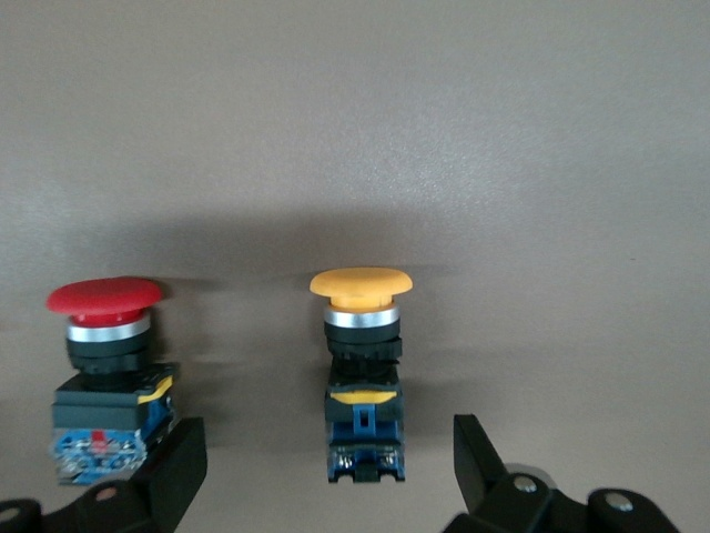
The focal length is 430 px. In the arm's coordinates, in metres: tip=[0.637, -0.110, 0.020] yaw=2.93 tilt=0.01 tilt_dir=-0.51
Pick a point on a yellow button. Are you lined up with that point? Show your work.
Yellow button: pixel (361, 372)
Where the gripper would land: (329, 424)
Offset right in the image ≈ 0.012 m
Offset up in the image ≈ 0.020 m
Image right, in the arm's axes = (cos(yaw), sin(yaw)) = (cos(2.93), sin(2.93)) = (-0.978, 0.210)
Image up, in the arm's axes = (-sin(yaw), cos(yaw)) = (-0.210, -0.978)
Move = offset right * image right + offset up * image up = 0.012 * (-0.978, 0.210) + 0.020 * (-0.210, -0.978) = (-0.016, -0.017) m
Goal = tip + move = (0.637, -0.110) + (-0.016, -0.017) = (0.621, -0.127) m
Distance to move = sqrt((-0.016)^2 + (-0.017)^2) = 0.023 m
Lined up (within 0.02 m)? 0.023 >= 0.02, so no
